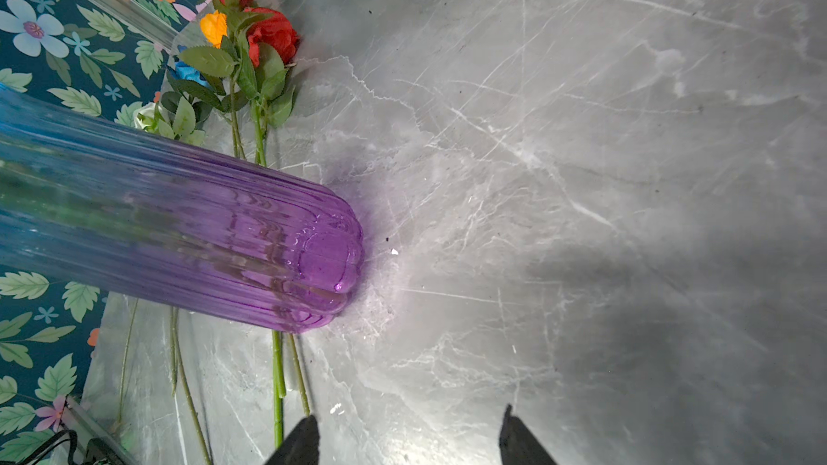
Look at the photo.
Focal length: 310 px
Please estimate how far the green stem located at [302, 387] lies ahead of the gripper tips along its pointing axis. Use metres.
0.112 m.

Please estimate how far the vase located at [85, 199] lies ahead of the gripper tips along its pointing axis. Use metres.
0.078 m.

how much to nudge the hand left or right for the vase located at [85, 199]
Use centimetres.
Left 14.6 cm.

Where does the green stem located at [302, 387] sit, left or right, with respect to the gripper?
Left.

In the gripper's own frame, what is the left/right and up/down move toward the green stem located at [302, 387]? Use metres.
Left 0.079 m, down 0.107 m.

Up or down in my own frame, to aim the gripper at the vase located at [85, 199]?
Up.

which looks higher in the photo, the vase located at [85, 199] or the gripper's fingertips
The vase located at [85, 199].

